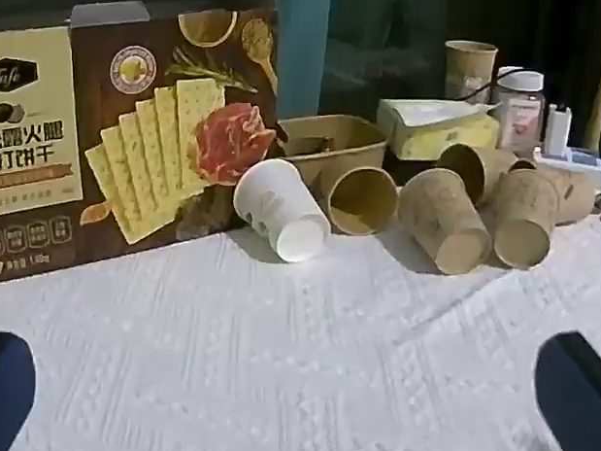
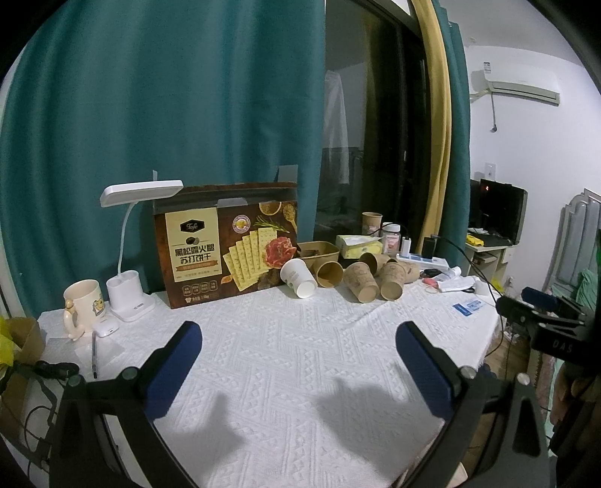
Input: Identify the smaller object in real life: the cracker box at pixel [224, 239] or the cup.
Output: the cup
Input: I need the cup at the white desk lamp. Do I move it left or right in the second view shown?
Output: left
